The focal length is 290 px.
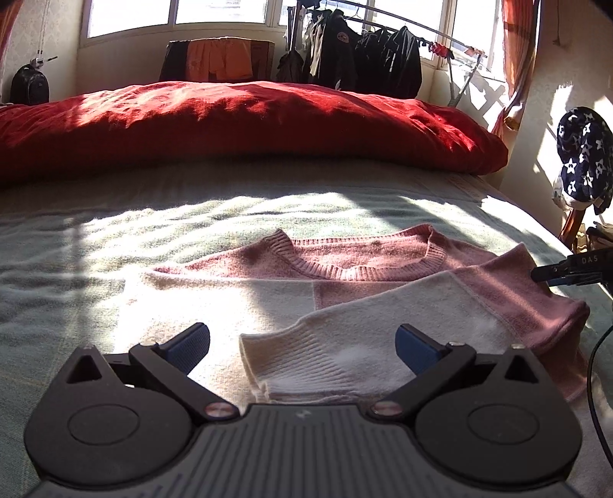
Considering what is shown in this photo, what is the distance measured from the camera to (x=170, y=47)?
3.795 ft

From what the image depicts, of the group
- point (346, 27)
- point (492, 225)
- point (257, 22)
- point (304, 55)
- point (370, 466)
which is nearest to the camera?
point (370, 466)

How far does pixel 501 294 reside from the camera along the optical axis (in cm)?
24.9

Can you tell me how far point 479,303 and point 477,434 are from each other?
23.8 centimetres

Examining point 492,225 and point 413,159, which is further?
point 413,159

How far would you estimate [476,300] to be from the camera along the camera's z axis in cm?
24.2

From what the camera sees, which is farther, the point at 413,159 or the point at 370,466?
the point at 413,159

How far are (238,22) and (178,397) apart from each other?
2.40 m

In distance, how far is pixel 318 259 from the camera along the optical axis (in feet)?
0.98

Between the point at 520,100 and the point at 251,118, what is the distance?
1.83m

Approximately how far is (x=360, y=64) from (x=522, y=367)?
2.08 metres

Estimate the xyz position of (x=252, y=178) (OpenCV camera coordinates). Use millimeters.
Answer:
(-86, -136, 466)

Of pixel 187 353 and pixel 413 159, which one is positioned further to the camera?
pixel 413 159

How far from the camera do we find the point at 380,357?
0.621 feet

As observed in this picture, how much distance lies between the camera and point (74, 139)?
38.8 cm

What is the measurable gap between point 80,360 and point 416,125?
2.523 ft

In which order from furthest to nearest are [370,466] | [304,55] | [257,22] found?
[257,22] → [304,55] → [370,466]

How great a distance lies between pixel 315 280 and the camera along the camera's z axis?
252 millimetres

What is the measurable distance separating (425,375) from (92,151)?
606mm

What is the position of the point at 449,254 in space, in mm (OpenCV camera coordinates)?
(181, -6, 323)

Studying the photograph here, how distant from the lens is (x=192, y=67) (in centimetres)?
123.9

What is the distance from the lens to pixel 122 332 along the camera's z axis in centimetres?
17.4

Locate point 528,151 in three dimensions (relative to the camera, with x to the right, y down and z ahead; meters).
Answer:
(1.407, -0.672, 1.275)
